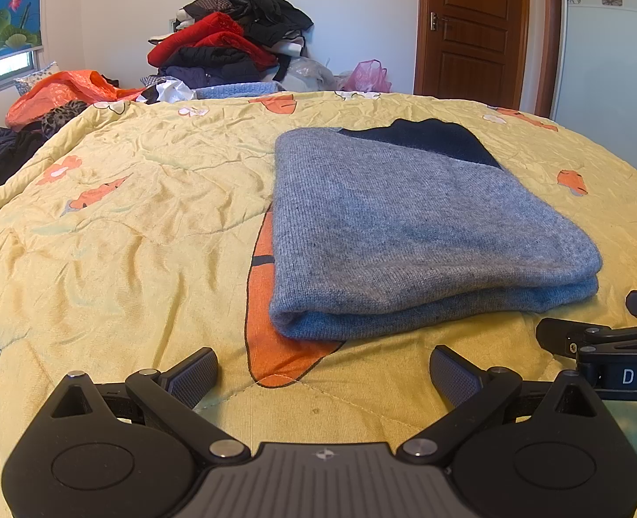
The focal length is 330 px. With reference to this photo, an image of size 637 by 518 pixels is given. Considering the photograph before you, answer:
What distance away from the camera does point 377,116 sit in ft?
1.699

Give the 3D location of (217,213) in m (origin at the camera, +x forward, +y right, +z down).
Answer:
(0.255, -0.081, -0.037)

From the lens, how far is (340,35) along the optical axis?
1.909 m

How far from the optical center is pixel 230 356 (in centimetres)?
14.9

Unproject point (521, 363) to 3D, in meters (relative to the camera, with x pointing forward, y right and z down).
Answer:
(0.136, 0.102, 0.051)

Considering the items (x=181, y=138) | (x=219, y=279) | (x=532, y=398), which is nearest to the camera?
(x=532, y=398)

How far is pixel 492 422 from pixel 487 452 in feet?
0.056

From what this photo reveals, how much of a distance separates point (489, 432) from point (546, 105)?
161.0 centimetres

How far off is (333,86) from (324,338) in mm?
1960

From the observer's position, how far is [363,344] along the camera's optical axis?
0.493ft

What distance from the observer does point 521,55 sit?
1.798 meters

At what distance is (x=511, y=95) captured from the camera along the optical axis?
2.019 m

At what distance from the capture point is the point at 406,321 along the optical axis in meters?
0.154

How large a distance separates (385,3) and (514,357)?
244.8cm

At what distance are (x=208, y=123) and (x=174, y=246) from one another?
13.33 inches

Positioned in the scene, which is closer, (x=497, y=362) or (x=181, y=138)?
(x=497, y=362)

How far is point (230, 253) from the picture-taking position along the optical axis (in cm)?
21.3

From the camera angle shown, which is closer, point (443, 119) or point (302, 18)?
point (443, 119)

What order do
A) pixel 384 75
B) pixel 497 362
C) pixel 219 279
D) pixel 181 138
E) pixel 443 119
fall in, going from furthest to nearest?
pixel 384 75
pixel 443 119
pixel 181 138
pixel 219 279
pixel 497 362

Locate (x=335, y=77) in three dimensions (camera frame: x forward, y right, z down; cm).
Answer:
(187.8, 10.5, -115.9)

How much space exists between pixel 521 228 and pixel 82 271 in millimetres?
299

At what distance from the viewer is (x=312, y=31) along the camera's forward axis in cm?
189.2

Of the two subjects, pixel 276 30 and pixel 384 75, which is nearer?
pixel 276 30
